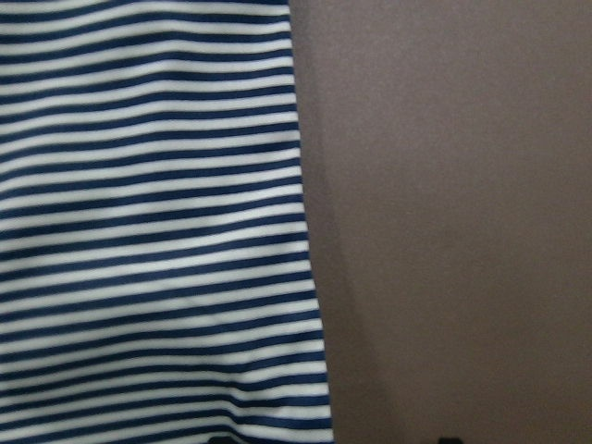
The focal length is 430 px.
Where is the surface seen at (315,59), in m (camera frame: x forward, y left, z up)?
(0.150, -0.007, 0.057)

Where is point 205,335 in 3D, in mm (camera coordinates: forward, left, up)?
(129, 27, -35)

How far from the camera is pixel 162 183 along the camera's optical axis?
0.437 feet

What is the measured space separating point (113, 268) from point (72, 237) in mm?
16

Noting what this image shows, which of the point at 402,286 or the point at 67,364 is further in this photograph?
the point at 402,286

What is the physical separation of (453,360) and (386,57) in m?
0.11

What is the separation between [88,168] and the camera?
131 millimetres

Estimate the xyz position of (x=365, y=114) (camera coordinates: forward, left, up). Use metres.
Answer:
(0.151, -0.024, 0.038)

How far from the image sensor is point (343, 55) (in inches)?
5.94

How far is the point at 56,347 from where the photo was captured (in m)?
0.12

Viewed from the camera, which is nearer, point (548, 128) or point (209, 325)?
point (209, 325)

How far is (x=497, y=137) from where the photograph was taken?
0.15m

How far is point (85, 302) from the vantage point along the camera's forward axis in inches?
4.89

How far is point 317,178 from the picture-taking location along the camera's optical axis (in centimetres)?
15.0

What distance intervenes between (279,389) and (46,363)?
68 mm

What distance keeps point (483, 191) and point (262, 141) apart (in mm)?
81

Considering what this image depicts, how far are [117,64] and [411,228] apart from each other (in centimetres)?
11.1

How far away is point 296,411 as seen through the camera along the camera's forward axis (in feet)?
0.41

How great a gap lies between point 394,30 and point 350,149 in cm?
4.5

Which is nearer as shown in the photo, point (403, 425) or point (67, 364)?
point (67, 364)

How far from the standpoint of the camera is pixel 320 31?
0.494 ft
